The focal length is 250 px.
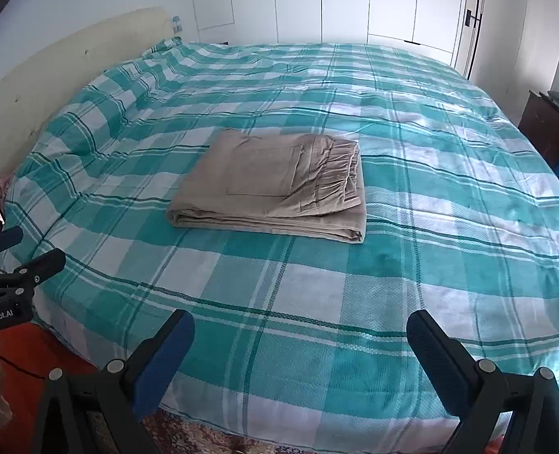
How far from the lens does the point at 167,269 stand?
1.085 feet

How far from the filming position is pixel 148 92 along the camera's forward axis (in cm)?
80.9

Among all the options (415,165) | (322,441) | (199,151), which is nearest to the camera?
(322,441)

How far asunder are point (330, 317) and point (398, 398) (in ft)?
0.387

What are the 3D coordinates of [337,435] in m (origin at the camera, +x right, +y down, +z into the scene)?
(0.055, 0.214, 0.187)

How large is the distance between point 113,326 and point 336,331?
0.285 meters

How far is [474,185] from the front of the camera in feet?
1.267

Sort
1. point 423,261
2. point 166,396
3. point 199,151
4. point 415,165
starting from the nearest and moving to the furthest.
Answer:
point 166,396, point 423,261, point 415,165, point 199,151

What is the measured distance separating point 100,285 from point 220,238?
0.218m

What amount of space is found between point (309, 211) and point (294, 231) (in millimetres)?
37

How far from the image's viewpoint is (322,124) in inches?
21.15

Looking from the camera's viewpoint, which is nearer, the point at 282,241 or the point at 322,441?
the point at 322,441

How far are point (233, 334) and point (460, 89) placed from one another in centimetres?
115.5

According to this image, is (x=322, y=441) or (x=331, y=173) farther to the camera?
(x=331, y=173)

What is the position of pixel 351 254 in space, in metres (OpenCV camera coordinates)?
(0.095, 0.037, 0.322)

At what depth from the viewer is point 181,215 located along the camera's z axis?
0.402 m

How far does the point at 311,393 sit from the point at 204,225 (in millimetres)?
287

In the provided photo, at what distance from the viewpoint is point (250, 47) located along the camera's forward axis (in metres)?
1.220

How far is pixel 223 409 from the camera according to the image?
0.214 m

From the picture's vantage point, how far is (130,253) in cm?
36.3

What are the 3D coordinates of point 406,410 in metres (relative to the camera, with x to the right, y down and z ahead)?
(0.121, 0.180, 0.173)

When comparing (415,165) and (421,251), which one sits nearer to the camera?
(421,251)

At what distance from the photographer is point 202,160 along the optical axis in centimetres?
47.8
